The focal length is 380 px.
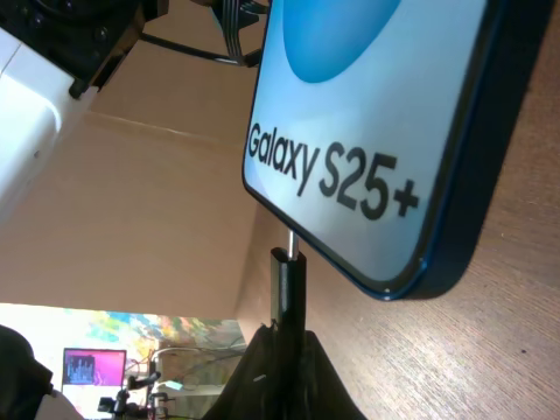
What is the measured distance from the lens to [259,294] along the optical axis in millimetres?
743

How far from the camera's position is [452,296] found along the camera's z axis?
0.987 feet

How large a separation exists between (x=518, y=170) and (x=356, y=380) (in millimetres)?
272

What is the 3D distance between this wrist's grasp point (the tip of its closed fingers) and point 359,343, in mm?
344

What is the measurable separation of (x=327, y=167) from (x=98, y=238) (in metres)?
0.80

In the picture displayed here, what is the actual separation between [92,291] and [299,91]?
2.721 ft

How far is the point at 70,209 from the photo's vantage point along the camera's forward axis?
74.4cm

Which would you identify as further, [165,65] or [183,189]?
[183,189]

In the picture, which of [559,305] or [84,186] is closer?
[559,305]

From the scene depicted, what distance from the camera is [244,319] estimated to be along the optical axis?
80.9cm

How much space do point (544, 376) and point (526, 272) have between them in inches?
2.51

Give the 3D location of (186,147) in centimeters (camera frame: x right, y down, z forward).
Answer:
(-19.1, -12.8, 78.0)

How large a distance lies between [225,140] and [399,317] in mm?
556

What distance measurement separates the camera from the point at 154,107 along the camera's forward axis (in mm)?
748

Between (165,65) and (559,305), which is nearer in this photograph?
(559,305)

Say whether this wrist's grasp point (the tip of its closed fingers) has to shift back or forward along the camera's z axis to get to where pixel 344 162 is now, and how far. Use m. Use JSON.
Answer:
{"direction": "back", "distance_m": 0.035}

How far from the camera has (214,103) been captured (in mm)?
777

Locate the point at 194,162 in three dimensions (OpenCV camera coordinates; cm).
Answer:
(-17.7, -9.8, 79.1)

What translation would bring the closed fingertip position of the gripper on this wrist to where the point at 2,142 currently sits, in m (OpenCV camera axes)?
(-0.130, -0.065, 0.082)

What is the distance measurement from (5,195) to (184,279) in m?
0.67

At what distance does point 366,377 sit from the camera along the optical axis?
1.279ft

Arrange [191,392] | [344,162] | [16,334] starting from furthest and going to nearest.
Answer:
[191,392]
[16,334]
[344,162]

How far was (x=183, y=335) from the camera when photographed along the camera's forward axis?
224.2cm

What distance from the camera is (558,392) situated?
21.7cm

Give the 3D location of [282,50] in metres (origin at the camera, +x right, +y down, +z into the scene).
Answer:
(0.001, -0.037, 0.088)

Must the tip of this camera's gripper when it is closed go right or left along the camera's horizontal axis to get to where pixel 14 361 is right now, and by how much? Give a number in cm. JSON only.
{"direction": "left", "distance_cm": 18.1}

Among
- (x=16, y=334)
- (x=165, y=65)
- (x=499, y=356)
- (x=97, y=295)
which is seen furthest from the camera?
(x=97, y=295)
